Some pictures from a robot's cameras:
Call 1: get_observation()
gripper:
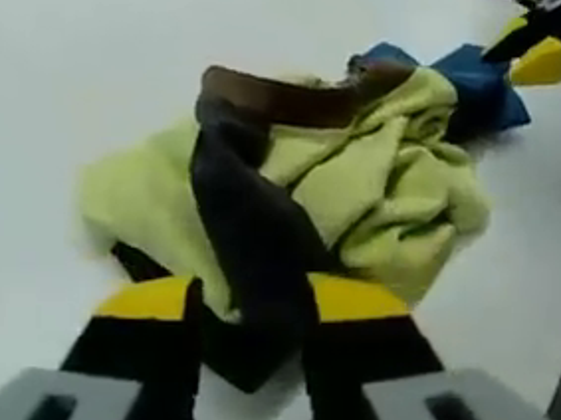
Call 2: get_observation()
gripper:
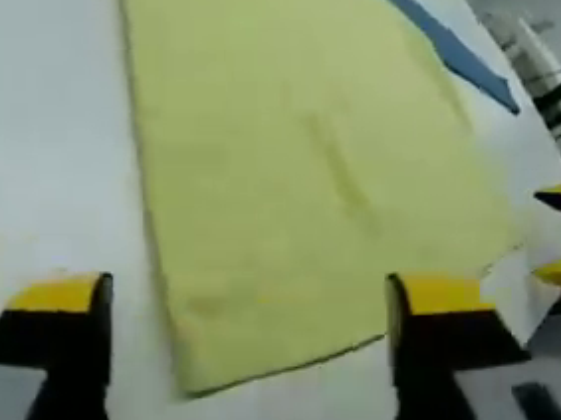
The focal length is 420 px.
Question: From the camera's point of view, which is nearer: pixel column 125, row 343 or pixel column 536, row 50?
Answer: pixel column 125, row 343

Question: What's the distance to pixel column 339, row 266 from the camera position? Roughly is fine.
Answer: 20 cm

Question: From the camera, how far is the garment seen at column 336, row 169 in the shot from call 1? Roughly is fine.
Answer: 18 cm

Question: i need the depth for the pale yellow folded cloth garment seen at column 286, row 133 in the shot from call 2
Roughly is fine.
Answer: 22 cm

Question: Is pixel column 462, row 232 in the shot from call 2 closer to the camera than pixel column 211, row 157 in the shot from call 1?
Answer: nope

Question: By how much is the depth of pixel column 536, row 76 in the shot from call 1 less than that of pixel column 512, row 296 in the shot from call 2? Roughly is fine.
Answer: 6 cm

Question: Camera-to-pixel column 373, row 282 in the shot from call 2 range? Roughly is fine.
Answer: 22 cm

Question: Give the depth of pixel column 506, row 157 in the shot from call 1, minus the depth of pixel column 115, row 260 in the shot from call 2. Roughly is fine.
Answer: 16 cm

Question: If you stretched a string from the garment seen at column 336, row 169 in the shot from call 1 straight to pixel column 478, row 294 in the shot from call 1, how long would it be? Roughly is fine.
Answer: 12 cm

